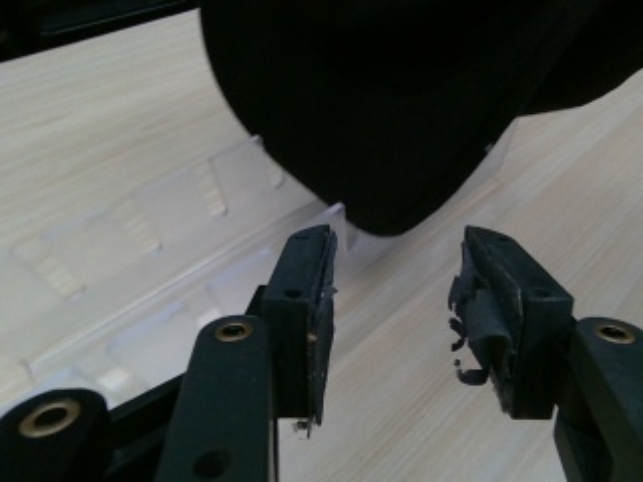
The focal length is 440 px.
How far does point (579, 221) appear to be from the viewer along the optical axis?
287 millimetres

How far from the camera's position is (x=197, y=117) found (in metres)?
0.36

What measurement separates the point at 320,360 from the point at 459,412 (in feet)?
0.52

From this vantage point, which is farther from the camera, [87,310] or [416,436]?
[87,310]

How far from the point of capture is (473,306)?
9.1 cm

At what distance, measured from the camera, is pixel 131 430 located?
0.07 metres

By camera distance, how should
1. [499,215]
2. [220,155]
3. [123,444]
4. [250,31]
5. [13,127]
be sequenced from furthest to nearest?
[13,127]
[499,215]
[220,155]
[250,31]
[123,444]

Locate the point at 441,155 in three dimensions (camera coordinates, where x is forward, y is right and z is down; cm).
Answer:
(17.2, 4.8, -3.4)

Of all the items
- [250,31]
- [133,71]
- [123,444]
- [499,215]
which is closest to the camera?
[123,444]

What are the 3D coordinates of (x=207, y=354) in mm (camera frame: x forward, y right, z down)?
(68, -17, 17)

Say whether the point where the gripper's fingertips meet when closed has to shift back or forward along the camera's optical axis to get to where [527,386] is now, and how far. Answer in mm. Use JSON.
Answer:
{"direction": "back", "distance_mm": 36}

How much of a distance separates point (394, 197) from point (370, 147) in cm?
2.5

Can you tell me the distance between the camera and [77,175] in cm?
32.0

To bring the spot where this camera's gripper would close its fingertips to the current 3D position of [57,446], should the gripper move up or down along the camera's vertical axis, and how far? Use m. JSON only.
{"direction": "down", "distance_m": 0.017}

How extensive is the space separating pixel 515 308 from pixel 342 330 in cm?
17.2

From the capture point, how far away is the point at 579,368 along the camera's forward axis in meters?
0.07

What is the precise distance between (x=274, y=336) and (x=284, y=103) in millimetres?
159

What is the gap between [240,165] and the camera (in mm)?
239

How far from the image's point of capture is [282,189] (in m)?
0.28

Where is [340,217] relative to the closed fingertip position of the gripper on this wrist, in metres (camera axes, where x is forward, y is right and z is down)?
(0.093, -0.011, -0.018)

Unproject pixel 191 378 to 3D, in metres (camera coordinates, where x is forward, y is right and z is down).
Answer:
(0.063, -0.018, 0.019)

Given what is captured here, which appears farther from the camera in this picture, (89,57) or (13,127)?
(89,57)

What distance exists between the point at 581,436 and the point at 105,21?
3.694 feet

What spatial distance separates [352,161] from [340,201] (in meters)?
0.02

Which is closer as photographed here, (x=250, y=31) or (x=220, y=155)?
(x=250, y=31)

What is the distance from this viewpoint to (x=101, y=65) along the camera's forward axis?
0.41 m

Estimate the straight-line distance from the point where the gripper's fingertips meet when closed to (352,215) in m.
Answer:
0.10
